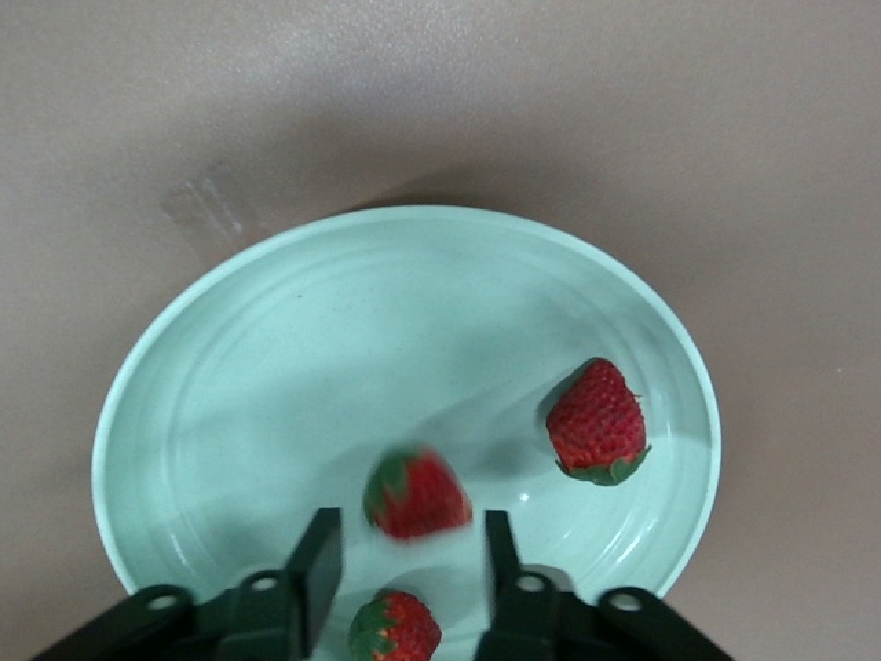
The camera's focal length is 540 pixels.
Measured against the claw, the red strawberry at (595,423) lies right.
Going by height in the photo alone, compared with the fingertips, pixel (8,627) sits lower.
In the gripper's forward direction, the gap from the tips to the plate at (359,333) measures 0.010 m.
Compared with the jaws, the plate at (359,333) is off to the left.
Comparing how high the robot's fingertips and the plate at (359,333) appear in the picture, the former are lower.
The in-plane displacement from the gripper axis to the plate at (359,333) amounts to 0.017 m to the left and 0.062 m up.
